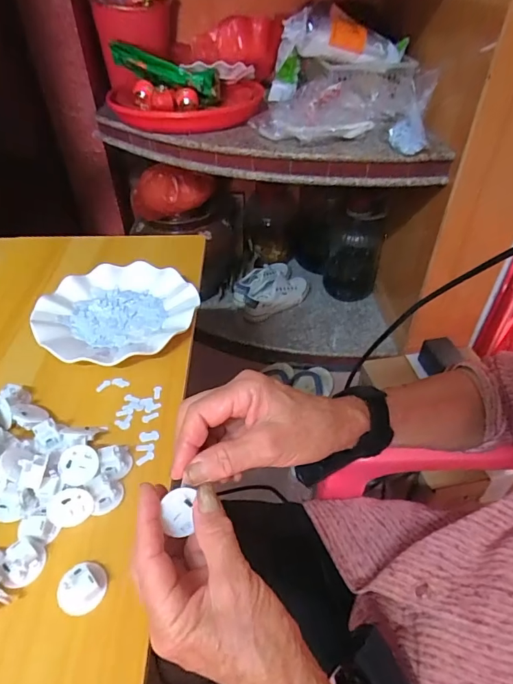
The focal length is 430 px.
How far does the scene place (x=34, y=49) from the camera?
96.4 centimetres

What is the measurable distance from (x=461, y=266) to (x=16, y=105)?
110.2 cm

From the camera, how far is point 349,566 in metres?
0.410

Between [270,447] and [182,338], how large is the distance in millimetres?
231

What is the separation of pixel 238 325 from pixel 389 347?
1.385ft

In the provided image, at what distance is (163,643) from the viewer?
24.3 cm

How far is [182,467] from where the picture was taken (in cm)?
29.2

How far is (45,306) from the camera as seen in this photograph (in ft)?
1.721

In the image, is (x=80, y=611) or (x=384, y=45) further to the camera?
(x=384, y=45)

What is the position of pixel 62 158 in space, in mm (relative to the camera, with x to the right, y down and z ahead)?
(-514, -485, 1148)

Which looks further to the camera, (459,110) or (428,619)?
(459,110)

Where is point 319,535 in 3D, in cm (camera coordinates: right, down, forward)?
(6.5, 19.9, 44.7)

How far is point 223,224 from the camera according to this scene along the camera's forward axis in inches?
48.20

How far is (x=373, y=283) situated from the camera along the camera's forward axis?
130.7 centimetres

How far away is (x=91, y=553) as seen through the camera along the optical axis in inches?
13.02

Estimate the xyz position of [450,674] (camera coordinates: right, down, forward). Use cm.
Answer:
(12.8, 21.9, 28.6)

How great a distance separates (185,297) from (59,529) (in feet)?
0.953

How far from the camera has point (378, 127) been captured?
2.893ft

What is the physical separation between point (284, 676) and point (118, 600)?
0.446ft

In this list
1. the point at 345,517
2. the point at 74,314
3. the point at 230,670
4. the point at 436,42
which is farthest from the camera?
the point at 436,42

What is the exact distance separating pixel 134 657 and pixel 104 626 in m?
0.029

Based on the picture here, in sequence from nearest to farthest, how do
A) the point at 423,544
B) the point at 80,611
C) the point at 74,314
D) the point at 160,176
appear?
the point at 80,611, the point at 423,544, the point at 74,314, the point at 160,176

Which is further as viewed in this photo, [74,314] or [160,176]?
[160,176]
